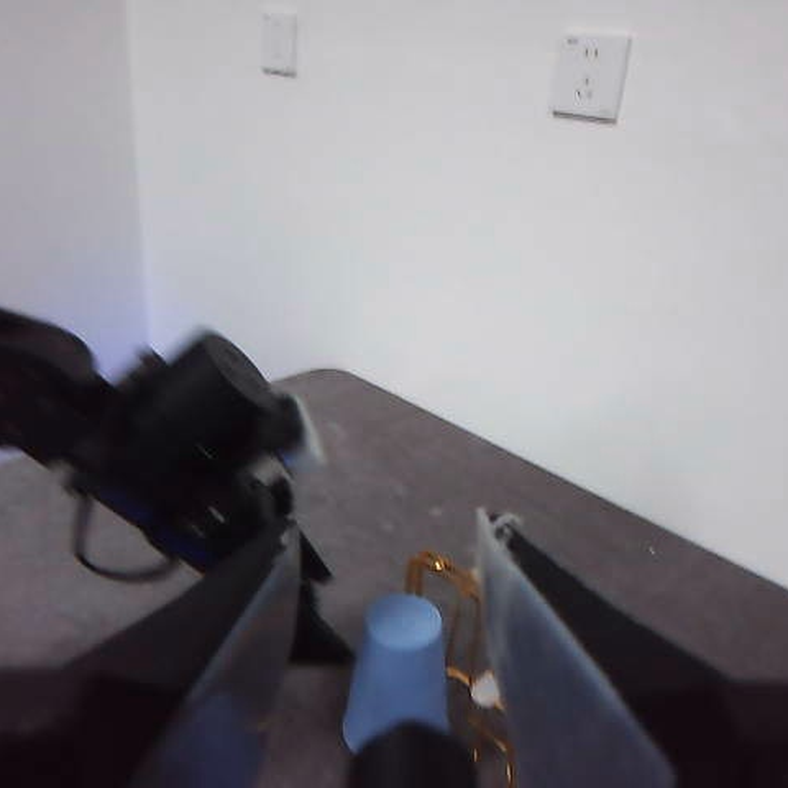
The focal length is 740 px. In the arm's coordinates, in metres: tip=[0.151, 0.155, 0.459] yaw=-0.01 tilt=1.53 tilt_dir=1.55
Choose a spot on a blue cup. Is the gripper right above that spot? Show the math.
Blue cup: at (398, 673)
Going straight down, the gripper lands at: (369, 739)
Error right in the picture ≈ 0.038 m
Error up in the picture ≈ 0.283 m
Picture right, in the arm's axes = (cos(yaw), sin(yaw)) = (cos(-0.01), sin(-0.01)) = (1.000, -0.010)
Picture up, in the arm's axes = (-sin(yaw), cos(yaw)) = (0.010, 1.000)
Move = error right × picture right + error up × picture up = 0.038 × (1.000, -0.010) + 0.283 × (0.010, 1.000) = (0.041, 0.283) m
Goal = tip + move = (0.151, 0.155) + (0.041, 0.283) = (0.192, 0.438) m
Length of the move = √(0.041² + 0.283²) = 0.286 m
Lined up (within 0.02 m)? 0.286 ≥ 0.02, so no
